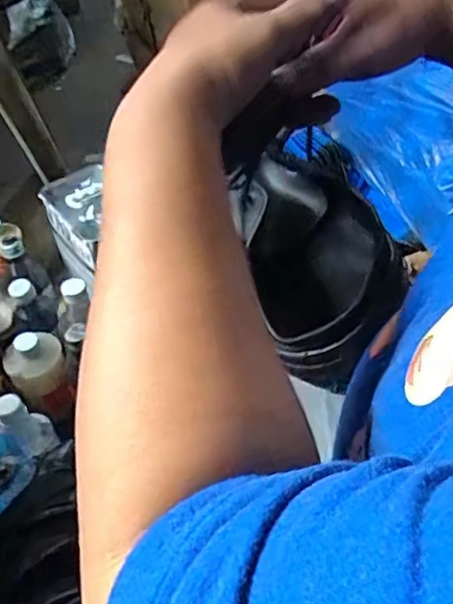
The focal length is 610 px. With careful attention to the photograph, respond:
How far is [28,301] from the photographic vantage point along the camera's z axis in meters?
0.86

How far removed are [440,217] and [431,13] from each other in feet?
1.47

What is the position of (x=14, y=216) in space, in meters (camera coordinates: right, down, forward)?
(-0.439, -0.182, 1.321)

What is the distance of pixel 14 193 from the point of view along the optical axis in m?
1.29

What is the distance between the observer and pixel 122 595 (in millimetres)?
165

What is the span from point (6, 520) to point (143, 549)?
1.858 feet

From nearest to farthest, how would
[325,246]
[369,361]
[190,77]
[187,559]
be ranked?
[187,559] → [190,77] → [369,361] → [325,246]

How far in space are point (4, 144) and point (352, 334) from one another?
3.569 feet

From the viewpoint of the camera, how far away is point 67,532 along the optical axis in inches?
25.15

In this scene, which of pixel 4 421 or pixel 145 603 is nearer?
pixel 145 603

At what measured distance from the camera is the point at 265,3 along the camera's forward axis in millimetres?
1087

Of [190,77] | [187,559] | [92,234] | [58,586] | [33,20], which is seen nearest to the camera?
[187,559]

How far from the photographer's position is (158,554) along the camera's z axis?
0.17m

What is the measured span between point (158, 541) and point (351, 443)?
0.15 m

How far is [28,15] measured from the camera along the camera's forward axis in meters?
1.45

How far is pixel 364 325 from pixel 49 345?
0.57m

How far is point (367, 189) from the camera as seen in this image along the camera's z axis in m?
0.93

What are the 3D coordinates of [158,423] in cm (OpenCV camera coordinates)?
(-2.0, 3.6, 18.8)

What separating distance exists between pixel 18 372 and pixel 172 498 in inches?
27.82

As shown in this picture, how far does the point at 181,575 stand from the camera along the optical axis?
0.15 m

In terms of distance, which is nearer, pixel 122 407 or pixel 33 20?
pixel 122 407

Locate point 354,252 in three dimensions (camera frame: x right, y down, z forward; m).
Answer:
(0.095, -0.037, 0.443)
